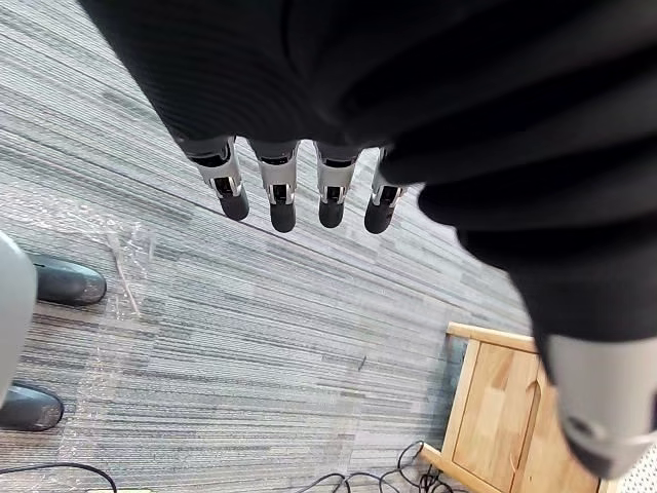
is point x=509, y=316 nearer to camera compared to point x=78, y=382
Answer yes or no.
no
is point x=157, y=358 nearer to camera compared to point x=277, y=109
Answer yes or no.
no
is point x=596, y=341 nearer to camera compared to point x=486, y=321
Answer yes or no.
yes
how far is it point x=509, y=316 to point x=596, y=341
128.9 cm
how far is point x=486, y=321 from point x=277, y=109 in real life
119.5 cm
Along the viewing direction, how far away is point x=481, y=366?
88.4 cm
